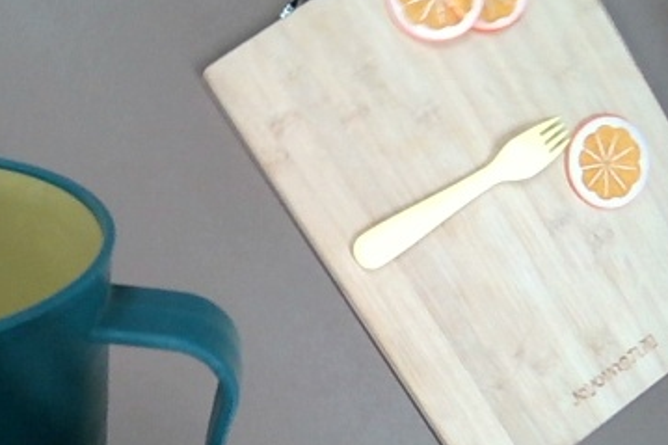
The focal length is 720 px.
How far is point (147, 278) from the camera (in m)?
0.435
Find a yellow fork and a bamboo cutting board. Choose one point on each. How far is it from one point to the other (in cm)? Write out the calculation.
Yellow fork: pixel (464, 192), depth ≈ 44.1 cm
Bamboo cutting board: pixel (490, 343), depth ≈ 45.4 cm
Offset across the image ≈ 9.6 cm
Depth offset = 45.4 - 44.1 = 1.3 cm
Straight-line distance = √(offset across the image² + depth offset²) = √(9.6² + 1.3²) = 9.7 cm
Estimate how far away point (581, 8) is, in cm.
45.0
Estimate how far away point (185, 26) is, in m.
0.430
